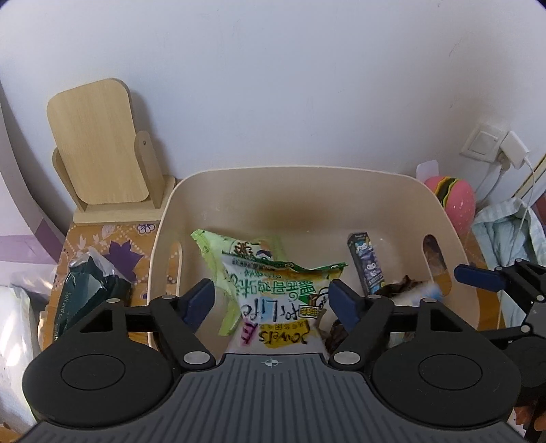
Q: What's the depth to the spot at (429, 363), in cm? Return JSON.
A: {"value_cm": 5.1}
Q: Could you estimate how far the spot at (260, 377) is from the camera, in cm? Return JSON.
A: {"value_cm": 5.4}
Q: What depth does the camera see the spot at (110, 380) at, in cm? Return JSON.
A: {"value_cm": 4.4}
